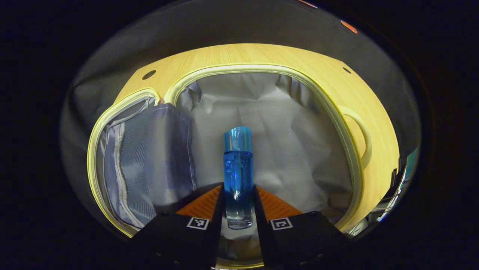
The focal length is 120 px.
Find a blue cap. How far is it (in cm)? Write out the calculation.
Position in the image: (238, 140)
Edges: (224, 139), (251, 139)
Size in the image = 251 - 224 = 27 px
True size: about 3.3 cm
Depth = focal length * true size / size in the image = 120 * 3.3 / 27 = 14.7 cm
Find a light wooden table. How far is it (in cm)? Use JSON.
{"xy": [239, 54], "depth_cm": 30.8}
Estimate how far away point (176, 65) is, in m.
0.299
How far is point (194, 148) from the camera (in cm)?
16.6
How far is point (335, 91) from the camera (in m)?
0.248
